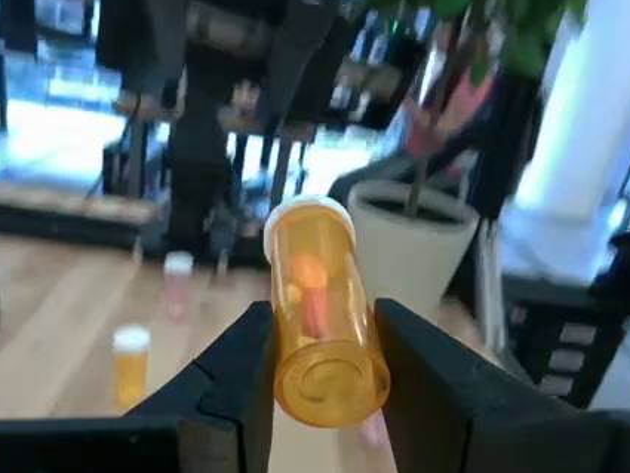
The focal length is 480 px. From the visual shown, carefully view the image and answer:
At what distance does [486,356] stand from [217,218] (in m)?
0.365

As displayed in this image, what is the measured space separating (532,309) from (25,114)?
170.13 inches

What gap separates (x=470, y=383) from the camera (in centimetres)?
6.9

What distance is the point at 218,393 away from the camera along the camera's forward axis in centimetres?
6.4

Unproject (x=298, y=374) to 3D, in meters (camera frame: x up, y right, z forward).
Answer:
(-0.025, -0.003, 0.087)

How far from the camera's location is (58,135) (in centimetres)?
370.4

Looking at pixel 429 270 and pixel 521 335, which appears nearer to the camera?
pixel 429 270

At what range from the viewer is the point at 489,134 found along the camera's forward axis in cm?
58.0

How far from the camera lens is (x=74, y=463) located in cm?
3.5

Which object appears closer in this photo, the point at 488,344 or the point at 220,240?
the point at 488,344

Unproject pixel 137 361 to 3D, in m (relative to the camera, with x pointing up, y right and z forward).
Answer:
(-0.091, -0.130, 0.340)

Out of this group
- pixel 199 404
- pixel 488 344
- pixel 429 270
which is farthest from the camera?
pixel 488 344

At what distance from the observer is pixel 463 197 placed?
625 mm

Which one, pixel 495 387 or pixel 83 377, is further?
pixel 83 377

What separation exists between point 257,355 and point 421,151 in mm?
445

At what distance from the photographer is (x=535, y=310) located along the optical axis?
0.661 metres

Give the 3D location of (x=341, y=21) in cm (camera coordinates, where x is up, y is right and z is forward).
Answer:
(9.0, 1.1, 20.3)

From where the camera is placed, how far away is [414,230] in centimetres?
46.0

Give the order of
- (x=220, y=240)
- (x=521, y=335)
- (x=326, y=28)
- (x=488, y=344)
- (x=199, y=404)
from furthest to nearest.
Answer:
(x=521, y=335)
(x=220, y=240)
(x=488, y=344)
(x=326, y=28)
(x=199, y=404)

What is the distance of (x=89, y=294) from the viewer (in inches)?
19.52

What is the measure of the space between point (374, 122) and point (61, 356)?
13.12 inches

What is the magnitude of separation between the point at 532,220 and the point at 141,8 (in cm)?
450.9

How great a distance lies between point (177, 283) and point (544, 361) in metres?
0.515
